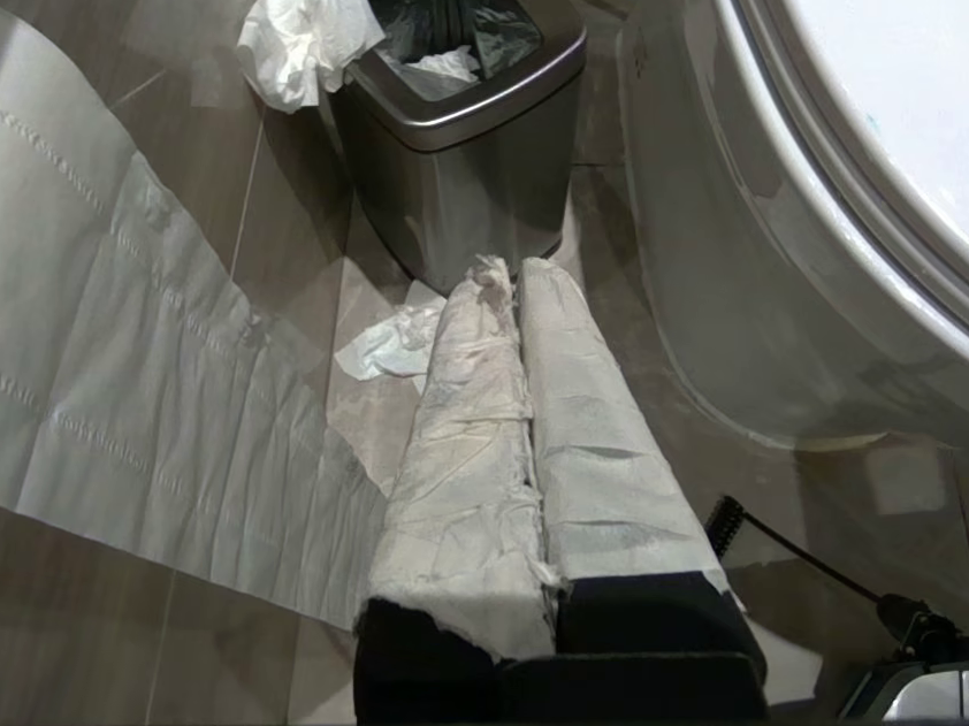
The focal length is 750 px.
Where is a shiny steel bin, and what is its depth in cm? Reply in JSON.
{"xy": [451, 136], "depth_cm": 55.4}
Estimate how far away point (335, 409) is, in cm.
78.0
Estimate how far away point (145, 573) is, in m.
0.419
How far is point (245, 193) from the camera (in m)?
0.562
